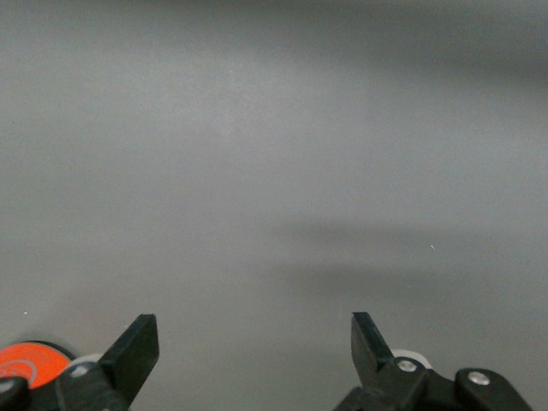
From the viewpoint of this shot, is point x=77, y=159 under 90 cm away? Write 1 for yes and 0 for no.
1

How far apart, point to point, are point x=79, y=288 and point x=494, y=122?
About 743 mm.

